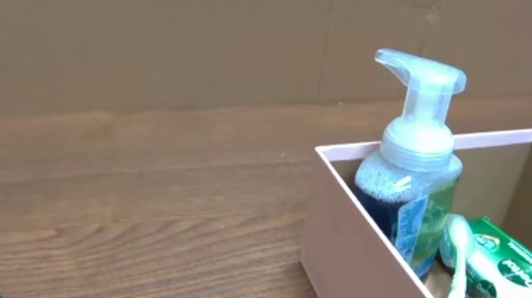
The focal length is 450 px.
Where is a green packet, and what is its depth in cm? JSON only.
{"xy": [513, 281], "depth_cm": 30.7}
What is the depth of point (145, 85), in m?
0.600
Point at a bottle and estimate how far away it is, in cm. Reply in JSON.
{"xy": [407, 173], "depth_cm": 27.7}
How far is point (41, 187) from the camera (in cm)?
44.9
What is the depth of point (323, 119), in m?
0.604
